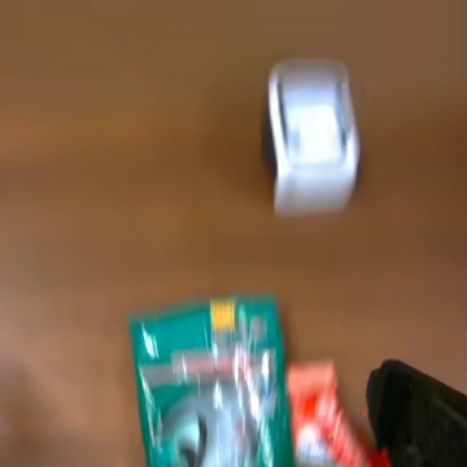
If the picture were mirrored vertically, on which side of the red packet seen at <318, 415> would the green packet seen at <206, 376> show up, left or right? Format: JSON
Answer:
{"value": "left"}
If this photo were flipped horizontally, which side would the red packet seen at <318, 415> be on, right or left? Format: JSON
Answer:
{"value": "left"}
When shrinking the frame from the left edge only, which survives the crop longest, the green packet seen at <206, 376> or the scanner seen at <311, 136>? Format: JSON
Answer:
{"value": "the scanner"}
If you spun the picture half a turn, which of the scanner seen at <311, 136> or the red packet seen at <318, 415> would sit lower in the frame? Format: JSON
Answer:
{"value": "the scanner"}
